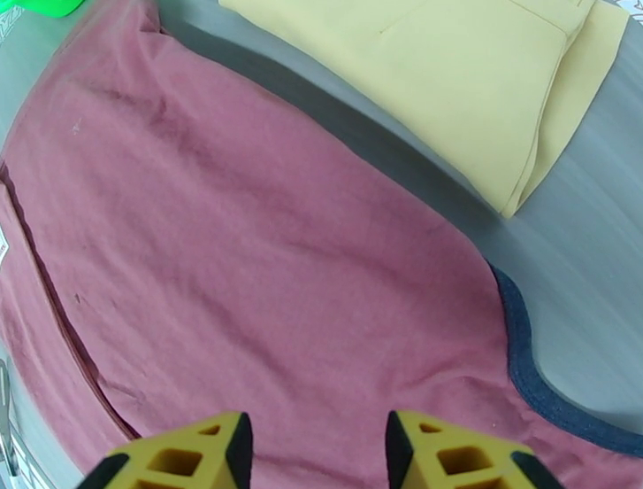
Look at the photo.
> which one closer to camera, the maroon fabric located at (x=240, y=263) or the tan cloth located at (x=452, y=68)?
The tan cloth.
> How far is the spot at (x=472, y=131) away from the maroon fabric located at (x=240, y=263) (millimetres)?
146 millimetres.
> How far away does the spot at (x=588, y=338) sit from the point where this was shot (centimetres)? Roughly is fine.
17 centimetres.
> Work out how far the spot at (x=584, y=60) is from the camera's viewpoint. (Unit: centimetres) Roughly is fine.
18 centimetres.
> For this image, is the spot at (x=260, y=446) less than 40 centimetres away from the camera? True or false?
True.
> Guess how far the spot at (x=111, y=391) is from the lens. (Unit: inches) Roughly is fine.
9 inches.
